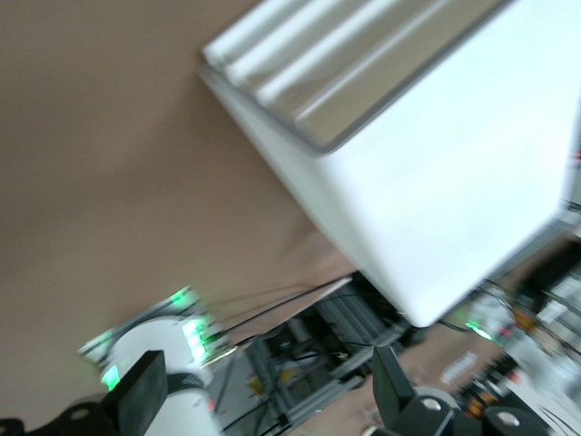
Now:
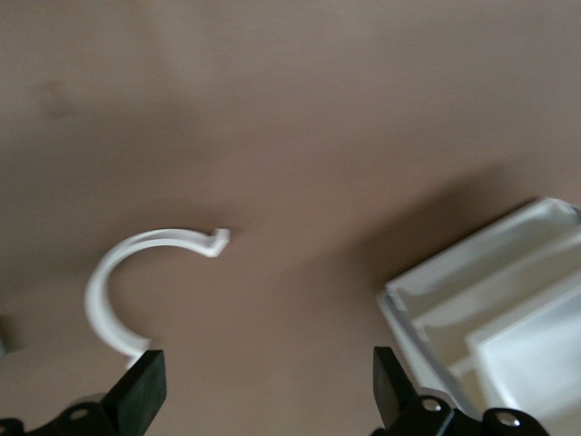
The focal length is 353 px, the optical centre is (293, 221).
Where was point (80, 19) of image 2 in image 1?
out of view
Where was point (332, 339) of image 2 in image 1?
[167, 128]
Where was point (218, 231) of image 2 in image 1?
out of view
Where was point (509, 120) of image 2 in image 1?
out of view
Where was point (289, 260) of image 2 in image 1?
[67, 15]
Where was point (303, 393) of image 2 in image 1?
[157, 199]
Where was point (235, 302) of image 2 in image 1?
[16, 81]
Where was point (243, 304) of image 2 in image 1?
[30, 85]
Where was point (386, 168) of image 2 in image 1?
out of view
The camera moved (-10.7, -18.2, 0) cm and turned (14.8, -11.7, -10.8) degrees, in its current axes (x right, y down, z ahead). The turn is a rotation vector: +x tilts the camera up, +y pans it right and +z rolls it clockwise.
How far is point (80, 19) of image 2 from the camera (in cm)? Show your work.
Same point in image 1: out of view, so can't triangulate
Estimated depth: about 28.8 cm
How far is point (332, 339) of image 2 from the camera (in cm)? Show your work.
Same point in image 1: (167, 128)
Lens distortion: small
With the camera's turn undone = (167, 128) rotated by (-14.8, 11.7, 10.8) degrees = (256, 210)
Shift in y = 210 - 339 = -129 px
Pixels from centre = 210 - 221 = -11 px
Depth = (focal length * move down - pixels from centre * move ahead) / shift = (353 * (-18.2) - (-11) * 0) / (-129) = (-6424.6 - 0) / (-129) = -6424.6 / (-129) = 49.8 cm
